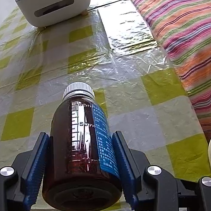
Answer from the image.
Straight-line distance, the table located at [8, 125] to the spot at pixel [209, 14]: 443 millimetres.
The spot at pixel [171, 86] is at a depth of 238 millimetres.
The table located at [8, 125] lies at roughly 271 millimetres from the camera.
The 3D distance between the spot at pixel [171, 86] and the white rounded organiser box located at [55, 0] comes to 361 millimetres.
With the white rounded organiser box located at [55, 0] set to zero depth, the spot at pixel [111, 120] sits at -175 millimetres.
